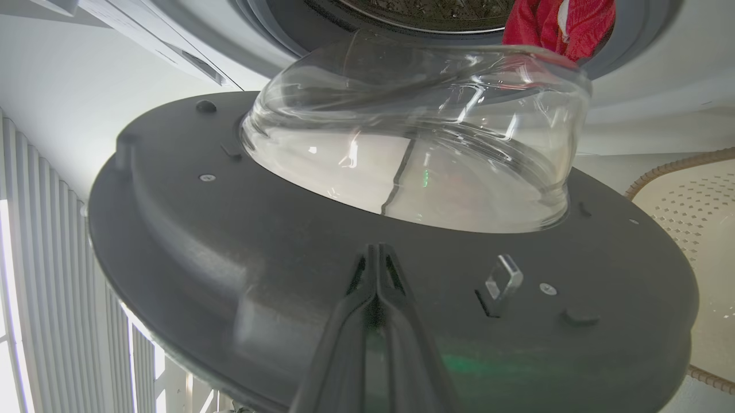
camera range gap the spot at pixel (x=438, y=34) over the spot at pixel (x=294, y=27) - 11 centimetres
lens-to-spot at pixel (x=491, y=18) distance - 37 centimetres
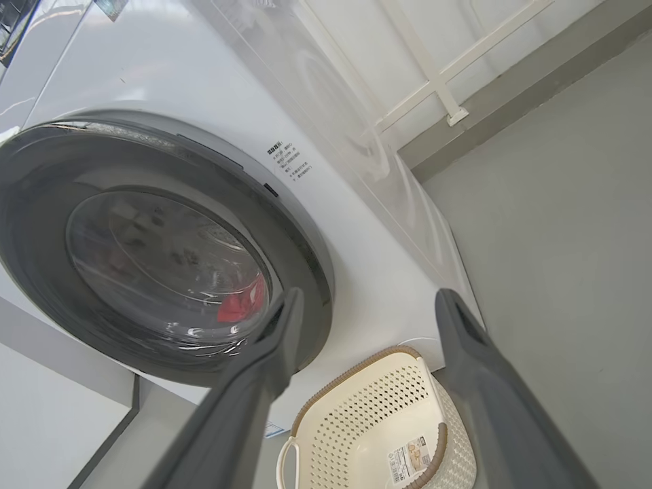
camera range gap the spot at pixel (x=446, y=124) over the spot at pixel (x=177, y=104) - 73 centimetres
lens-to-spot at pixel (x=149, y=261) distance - 61 centimetres
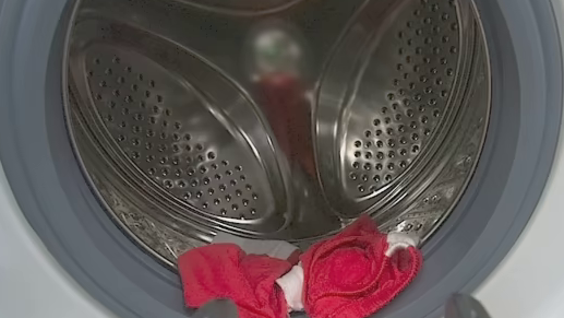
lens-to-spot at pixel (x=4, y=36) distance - 29 centimetres
